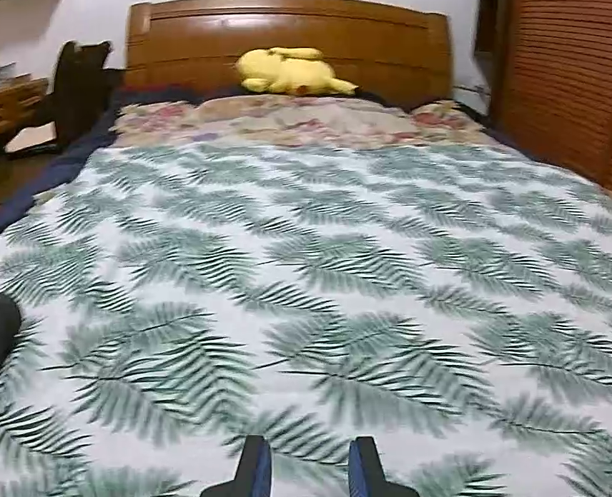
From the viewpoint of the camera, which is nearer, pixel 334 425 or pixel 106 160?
pixel 334 425

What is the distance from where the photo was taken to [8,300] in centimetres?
34.8

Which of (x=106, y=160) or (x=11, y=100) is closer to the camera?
(x=106, y=160)

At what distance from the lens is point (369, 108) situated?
158.6 cm

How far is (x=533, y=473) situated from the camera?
25.5 centimetres

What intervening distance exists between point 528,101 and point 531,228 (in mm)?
1056

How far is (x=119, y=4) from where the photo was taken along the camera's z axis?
1.681m

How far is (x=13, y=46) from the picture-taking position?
1644 mm

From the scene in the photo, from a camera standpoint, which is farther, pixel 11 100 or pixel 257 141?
pixel 11 100

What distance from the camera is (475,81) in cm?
202.8

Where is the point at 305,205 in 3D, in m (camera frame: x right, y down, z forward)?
(-0.001, -0.071, 0.721)

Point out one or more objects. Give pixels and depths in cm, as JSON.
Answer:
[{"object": "yellow plush toy", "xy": [290, 71], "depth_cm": 164.2}, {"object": "bed", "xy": [315, 292], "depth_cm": 47.7}]

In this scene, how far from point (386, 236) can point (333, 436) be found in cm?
37.8

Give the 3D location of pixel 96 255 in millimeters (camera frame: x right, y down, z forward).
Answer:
(-269, -1, 523)

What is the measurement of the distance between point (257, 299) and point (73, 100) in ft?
3.796

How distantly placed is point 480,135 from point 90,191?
1.280 m

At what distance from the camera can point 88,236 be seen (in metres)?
0.580

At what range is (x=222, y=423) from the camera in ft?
0.971
